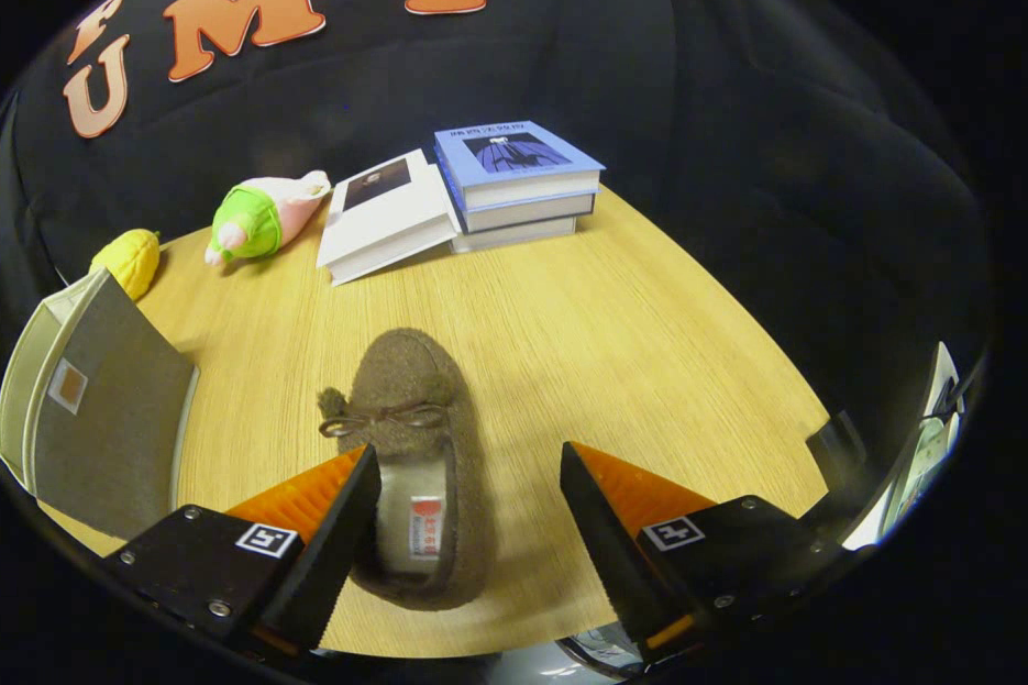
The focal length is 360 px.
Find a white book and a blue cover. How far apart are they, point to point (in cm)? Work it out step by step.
White book: pixel (524, 232), depth ~ 43.5 cm
Blue cover: pixel (529, 155), depth ~ 40.5 cm
Gap across the image ~ 10.8 cm
Depth gap = 43.5 - 40.5 = 3.0 cm
Total distance = sqrt(gap across the image**2 + depth gap**2) = sqrt(10.8**2 + 3.0**2) = 11.2 cm
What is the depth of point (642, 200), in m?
0.839
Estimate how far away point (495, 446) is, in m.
0.237
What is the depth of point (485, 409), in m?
0.264
